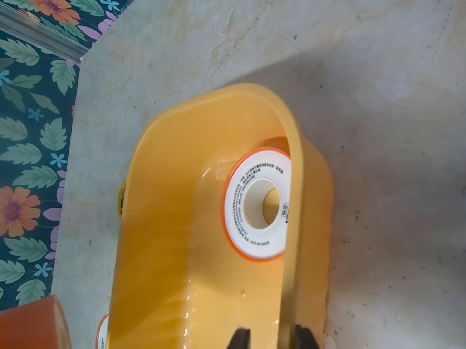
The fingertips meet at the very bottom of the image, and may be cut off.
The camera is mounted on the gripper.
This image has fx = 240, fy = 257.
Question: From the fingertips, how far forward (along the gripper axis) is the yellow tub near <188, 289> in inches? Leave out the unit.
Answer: 3.9

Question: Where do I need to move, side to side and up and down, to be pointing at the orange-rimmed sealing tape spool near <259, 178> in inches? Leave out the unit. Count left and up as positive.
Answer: [0.1, 1.3]

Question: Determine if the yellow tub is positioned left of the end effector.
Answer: yes

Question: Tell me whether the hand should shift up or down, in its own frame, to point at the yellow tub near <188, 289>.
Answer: down

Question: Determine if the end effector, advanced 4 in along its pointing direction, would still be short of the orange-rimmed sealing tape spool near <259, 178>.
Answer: no

